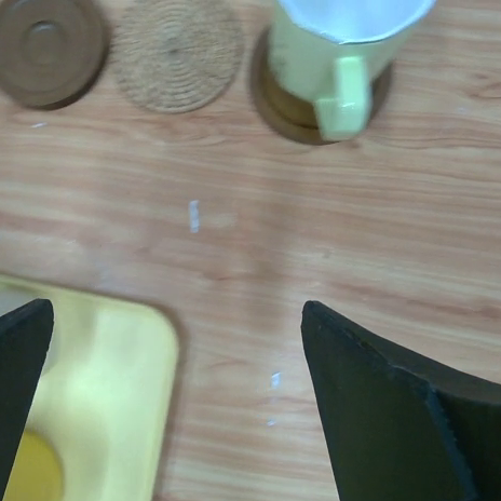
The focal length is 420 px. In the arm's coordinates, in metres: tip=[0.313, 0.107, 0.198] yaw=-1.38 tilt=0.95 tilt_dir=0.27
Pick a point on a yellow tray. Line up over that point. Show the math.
Yellow tray: at (90, 448)
Spot straight below the gripper: (212, 300)
Offset right in the image: about -0.099 m
Offset up in the image: about -0.119 m
Image right, in the arm's axes = (cos(yaw), sin(yaw)) = (cos(-1.38), sin(-1.38)) = (0.190, -0.982)
Image up, in the arm's axes = (-sin(yaw), cos(yaw)) = (0.982, 0.190)
Move = offset right * image right + offset up * image up = -0.099 * (0.190, -0.982) + (-0.119) * (0.982, 0.190) = (-0.136, 0.075) m
Target = tip + move = (0.313, 0.107) + (-0.136, 0.075) = (0.177, 0.182) m
Length of the move = sqrt((-0.136)^2 + 0.075^2) = 0.155 m
Already lined up (within 0.02 m)? 0.155 >= 0.02, so no
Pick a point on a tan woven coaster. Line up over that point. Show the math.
Tan woven coaster: at (178, 48)
Spot straight below the gripper: (212, 300)
Offset right in the image: about -0.026 m
Offset up in the image: about 0.205 m
Image right, in the arm's axes = (cos(yaw), sin(yaw)) = (cos(-1.38), sin(-1.38)) = (0.190, -0.982)
Image up, in the arm's axes = (-sin(yaw), cos(yaw)) = (0.982, 0.190)
Move = offset right * image right + offset up * image up = -0.026 * (0.190, -0.982) + 0.205 * (0.982, 0.190) = (0.196, 0.064) m
Target = tip + move = (0.313, 0.107) + (0.196, 0.064) = (0.509, 0.171) m
Length of the move = sqrt(0.196^2 + 0.064^2) = 0.206 m
Already lined up (within 0.02 m)? 0.206 >= 0.02, so no
